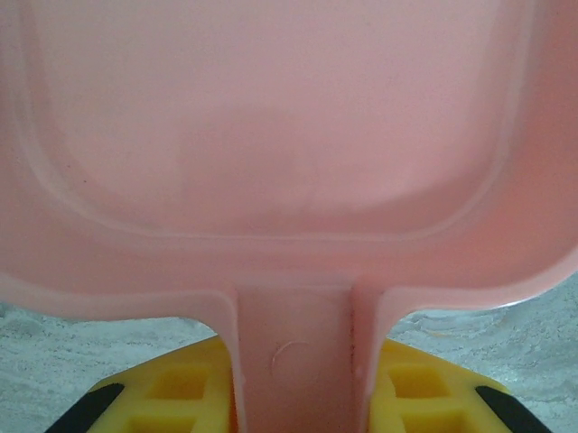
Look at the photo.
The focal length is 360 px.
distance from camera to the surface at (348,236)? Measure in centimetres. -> 9.3cm.
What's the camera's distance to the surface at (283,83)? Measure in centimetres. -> 8.7cm.
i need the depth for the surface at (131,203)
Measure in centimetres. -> 8.8cm.
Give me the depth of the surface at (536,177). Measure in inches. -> 3.4in.
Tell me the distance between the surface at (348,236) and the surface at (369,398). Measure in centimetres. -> 4.2cm.
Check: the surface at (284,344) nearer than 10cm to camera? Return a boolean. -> True
